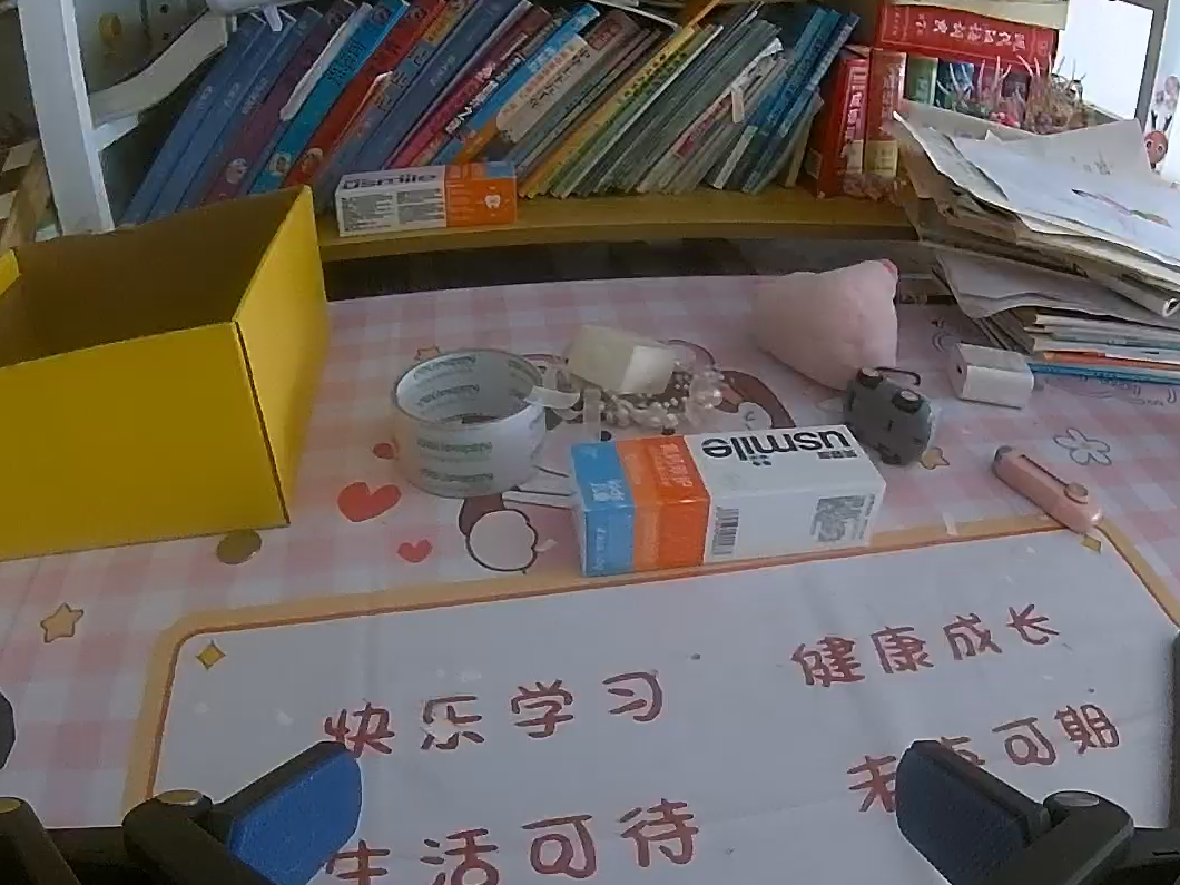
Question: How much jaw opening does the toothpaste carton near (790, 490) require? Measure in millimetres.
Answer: My estimate is 62 mm.

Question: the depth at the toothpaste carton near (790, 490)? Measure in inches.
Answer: About 14.9 in.

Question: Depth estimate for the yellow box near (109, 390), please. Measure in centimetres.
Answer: Depth: 33.3 cm.

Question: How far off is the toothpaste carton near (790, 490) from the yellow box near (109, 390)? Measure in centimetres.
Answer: approx 32.6 cm

